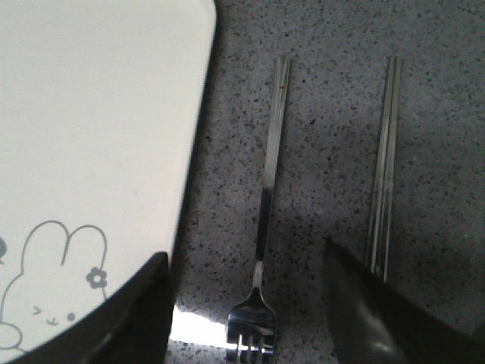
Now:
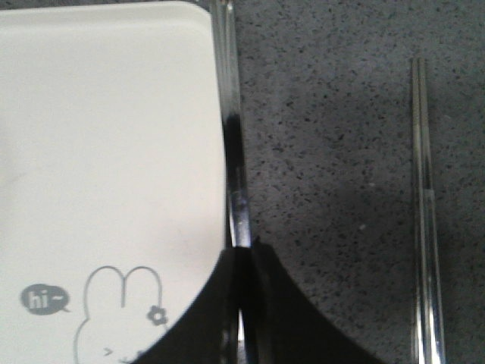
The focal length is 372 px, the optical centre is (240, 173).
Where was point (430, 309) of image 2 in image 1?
hidden
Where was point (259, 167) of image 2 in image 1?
[227, 141]
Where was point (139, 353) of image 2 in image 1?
[69, 315]
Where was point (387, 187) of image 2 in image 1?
[351, 176]
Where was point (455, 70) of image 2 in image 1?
[429, 73]
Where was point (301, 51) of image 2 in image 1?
[284, 35]
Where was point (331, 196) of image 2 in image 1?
[295, 177]
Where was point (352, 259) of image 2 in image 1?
[307, 243]
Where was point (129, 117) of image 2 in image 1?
[103, 74]
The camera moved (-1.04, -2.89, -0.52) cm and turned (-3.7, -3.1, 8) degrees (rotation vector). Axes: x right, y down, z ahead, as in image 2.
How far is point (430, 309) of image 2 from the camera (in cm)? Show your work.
Match in image 1: hidden, so can't triangulate
Depth by eye ≈ 19.6 cm
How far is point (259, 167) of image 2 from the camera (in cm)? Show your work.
Match in image 1: (227, 141)
Lens distortion: small
Corrected for the turn = (227, 141) rotated by (3.7, 3.1, -8) degrees = (241, 117)
Parallax in y = 117 - 167 = -50 px
Pixels from centre = 117 - 173 = -56 px
Depth = (focal length * move down - pixels from centre * move ahead) / parallax = (372 * (-2.89) - (-56) * (-0.52)) / (-50) = (-1075.08 - 29.12) / (-50) = -1104.2 / (-50) = 22.1 cm
